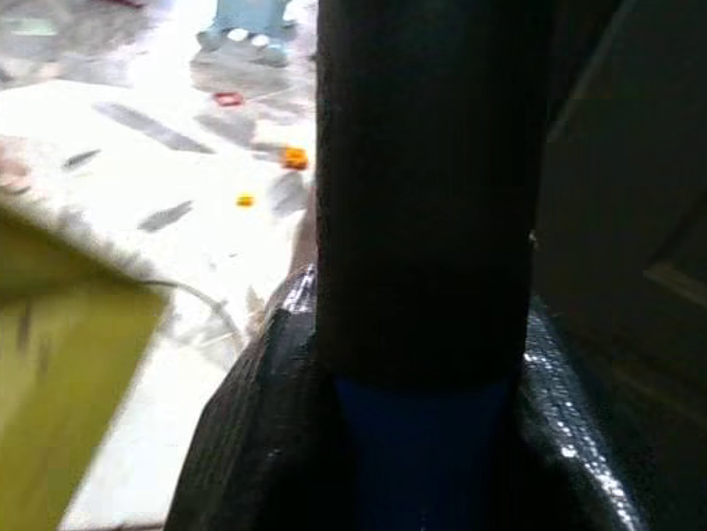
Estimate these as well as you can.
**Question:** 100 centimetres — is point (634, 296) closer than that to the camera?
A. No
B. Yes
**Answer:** B

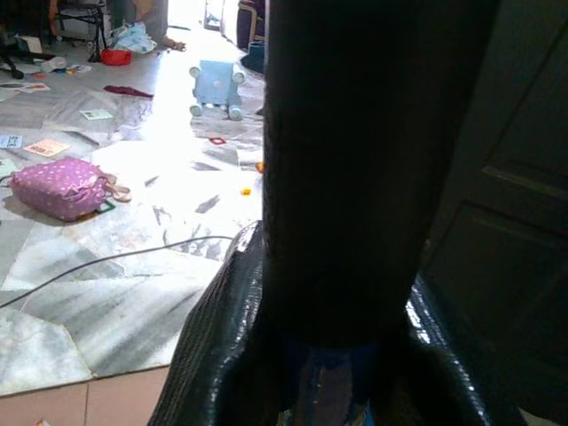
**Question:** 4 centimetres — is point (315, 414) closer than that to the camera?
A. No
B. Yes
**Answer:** A

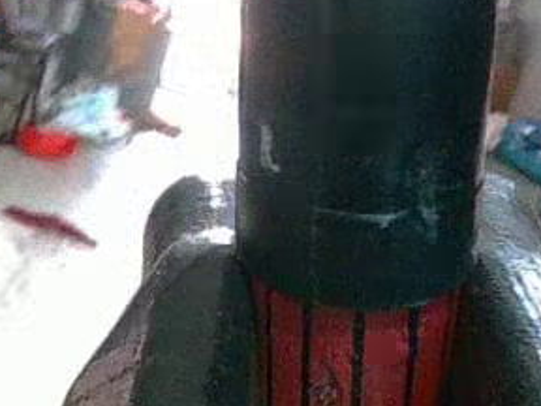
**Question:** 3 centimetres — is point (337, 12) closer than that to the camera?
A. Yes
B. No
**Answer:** B

